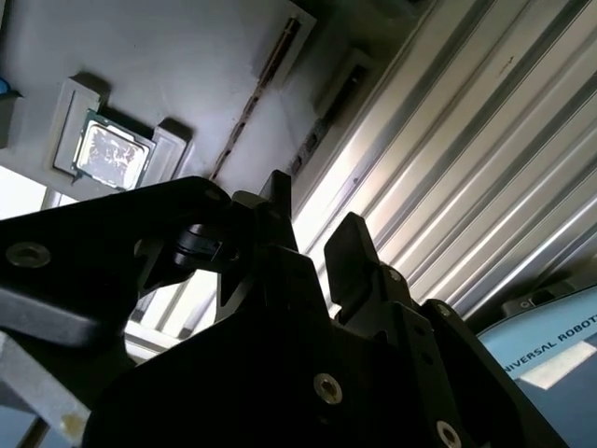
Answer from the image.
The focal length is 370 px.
Operator: depth of the ram @ (247, 117)
Report lengths in m.
Robot: Approximately 0.202 m.
Operator: What depth would a depth sensor at the camera report for the worktop @ (485, 168) in m?
Robot: Approximately 0.225 m.
Operator: Verify: the spot at (45, 178) has smaller depth from the camera than the spot at (63, 58). Return a boolean.
Robot: False
Operator: Tell me which of the chip @ (113, 150) and the spot at (60, 326) is more distant from the lens.
Robot: The chip @ (113, 150).
Operator: Taking depth into account, what's the distance between the spot at (63, 58) and the ram @ (247, 117) in m?
Robot: Approximately 0.096 m.
Operator: What's the depth of the spot at (482, 31) in this frame in m?
Robot: Approximately 0.188 m.
Operator: how far away is the spot at (265, 134) from the camera in this shot
Report lengths in m.
Robot: Approximately 0.207 m.
